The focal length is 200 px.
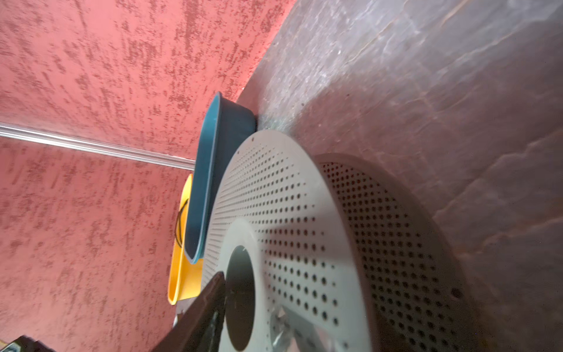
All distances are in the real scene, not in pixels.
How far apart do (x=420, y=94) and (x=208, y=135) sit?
1.244ft

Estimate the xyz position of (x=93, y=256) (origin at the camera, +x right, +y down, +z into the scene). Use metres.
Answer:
(-0.644, 0.278, 0.687)

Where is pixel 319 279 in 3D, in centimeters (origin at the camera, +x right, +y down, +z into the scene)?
(1.4, 3.4, 6.6)

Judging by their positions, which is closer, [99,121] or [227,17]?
[227,17]

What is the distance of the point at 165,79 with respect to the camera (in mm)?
450

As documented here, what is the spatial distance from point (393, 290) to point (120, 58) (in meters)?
0.547

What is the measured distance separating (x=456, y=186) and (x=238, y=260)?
133 mm

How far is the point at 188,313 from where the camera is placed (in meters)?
0.069

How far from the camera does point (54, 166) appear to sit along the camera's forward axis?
695 mm

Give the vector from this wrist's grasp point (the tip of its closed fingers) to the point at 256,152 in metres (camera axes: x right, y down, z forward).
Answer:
(-0.014, -0.062, 0.038)

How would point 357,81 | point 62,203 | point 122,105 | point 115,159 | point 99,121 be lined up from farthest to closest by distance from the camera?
point 115,159 → point 62,203 → point 99,121 → point 122,105 → point 357,81

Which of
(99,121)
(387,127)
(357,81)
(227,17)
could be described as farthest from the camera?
(99,121)

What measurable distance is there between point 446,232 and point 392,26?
12.6cm

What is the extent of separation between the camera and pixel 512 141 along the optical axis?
0.079 metres

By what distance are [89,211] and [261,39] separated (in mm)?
822

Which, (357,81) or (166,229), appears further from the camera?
(166,229)

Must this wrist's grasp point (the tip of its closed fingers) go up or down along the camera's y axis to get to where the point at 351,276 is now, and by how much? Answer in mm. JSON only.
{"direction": "up", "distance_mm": 23}

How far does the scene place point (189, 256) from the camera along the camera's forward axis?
29.7cm

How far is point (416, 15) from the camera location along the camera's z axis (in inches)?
4.80

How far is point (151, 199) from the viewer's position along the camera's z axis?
82.0 cm

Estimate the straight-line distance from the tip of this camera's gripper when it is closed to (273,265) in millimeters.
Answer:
9

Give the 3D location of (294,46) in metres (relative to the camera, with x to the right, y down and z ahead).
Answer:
(0.021, -0.151, 0.255)

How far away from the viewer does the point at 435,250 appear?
9.5cm

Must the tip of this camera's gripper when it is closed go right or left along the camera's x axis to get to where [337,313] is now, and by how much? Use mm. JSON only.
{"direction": "right", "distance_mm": 18}

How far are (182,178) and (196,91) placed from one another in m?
0.524

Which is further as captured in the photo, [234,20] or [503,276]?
[234,20]

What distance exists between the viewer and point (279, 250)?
0.091 meters
